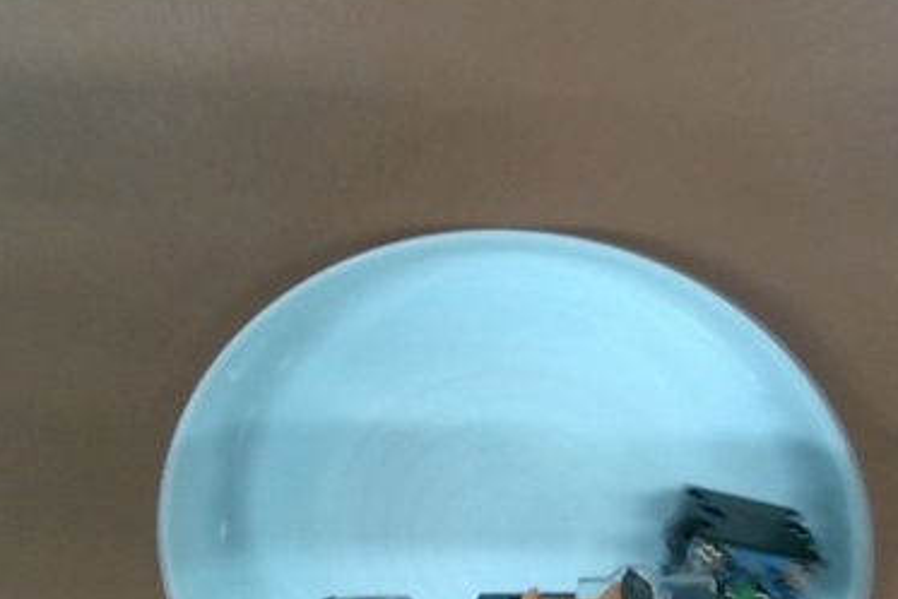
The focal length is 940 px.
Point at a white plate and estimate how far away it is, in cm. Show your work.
Pixel: (468, 412)
Opposite edges: (165, 472), (861, 484)
Size in pixels = √((861 − 165)² + (484 − 472)²) = 696 px
Physical size ≈ 17.5 cm
Distance = focal length × physical size ÷ size in pixels = 940 × 17.5 ÷ 696 = 23.6 cm
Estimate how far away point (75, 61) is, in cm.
22.0
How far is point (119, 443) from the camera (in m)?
0.254
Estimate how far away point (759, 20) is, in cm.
21.2
